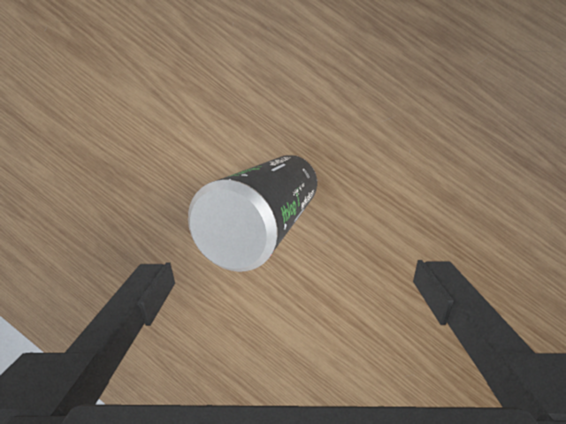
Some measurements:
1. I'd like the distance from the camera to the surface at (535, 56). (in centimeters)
Depth: 18.7 centimeters.
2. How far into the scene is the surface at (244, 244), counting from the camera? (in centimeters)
14.2 centimeters.
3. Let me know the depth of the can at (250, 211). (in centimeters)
13.5 centimeters or so.
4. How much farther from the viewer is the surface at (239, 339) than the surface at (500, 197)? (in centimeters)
I'd say 13.1 centimeters.
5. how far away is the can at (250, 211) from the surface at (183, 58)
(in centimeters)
Somewhere around 20.8 centimeters.
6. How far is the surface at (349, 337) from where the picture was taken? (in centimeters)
About 30.0 centimeters.
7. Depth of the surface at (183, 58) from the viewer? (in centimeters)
I'd estimate 25.9 centimeters.
